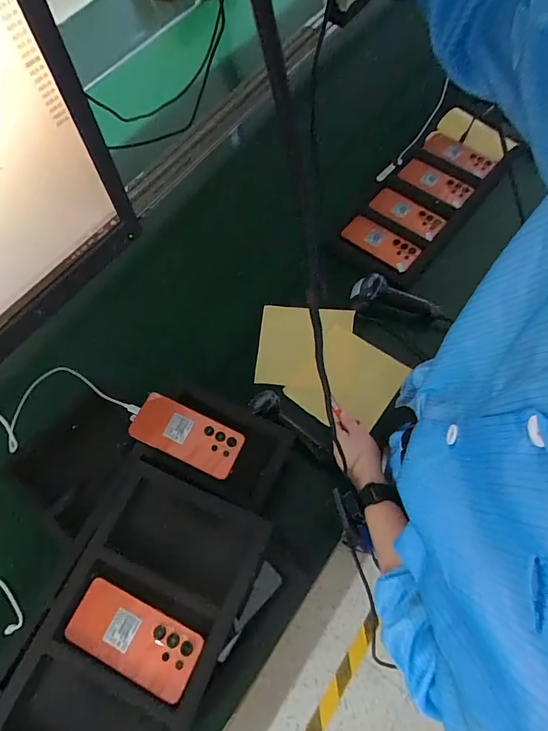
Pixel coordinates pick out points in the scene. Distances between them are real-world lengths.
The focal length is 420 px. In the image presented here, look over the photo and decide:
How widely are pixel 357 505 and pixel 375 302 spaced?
0.43 meters

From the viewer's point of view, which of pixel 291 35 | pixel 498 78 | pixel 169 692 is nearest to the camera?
pixel 498 78

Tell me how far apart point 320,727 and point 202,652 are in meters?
0.95

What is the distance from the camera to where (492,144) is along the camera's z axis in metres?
0.92

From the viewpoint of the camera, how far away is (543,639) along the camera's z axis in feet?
0.75

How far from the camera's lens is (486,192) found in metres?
0.89

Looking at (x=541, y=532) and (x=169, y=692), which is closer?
(x=541, y=532)

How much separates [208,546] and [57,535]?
25.8 cm

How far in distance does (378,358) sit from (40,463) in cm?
62.8

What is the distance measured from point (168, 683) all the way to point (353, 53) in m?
0.92

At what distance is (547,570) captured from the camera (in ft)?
0.78

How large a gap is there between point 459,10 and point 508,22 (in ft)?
0.12

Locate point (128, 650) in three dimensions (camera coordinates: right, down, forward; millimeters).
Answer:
(-184, 361, 532)

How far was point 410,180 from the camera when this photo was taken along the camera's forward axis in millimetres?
958

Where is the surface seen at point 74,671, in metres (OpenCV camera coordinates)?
(-0.245, 0.376, 0.516)

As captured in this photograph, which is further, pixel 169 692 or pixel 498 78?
pixel 169 692

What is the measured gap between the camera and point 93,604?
0.56m

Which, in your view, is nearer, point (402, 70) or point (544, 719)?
point (544, 719)

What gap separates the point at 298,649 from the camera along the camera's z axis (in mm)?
1242

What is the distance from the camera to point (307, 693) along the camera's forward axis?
120.2cm

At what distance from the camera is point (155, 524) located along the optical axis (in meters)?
0.59

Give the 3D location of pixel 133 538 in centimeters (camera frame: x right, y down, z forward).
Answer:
(-19.4, 23.9, 58.0)

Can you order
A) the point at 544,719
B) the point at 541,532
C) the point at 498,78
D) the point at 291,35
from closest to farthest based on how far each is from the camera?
the point at 544,719, the point at 541,532, the point at 498,78, the point at 291,35
